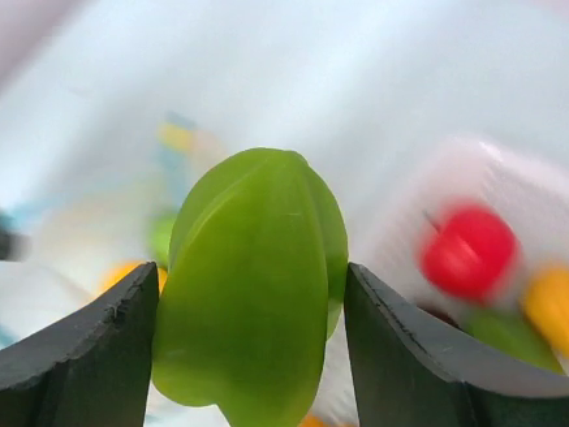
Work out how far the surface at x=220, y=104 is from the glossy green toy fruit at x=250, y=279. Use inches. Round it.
Around 19in

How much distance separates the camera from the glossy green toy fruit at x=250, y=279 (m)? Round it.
Around 0.13m

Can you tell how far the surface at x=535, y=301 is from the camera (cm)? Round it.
Around 39cm

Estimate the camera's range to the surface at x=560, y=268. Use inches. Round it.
Around 16in

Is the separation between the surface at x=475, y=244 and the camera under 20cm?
No

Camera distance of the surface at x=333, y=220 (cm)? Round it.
Around 14cm

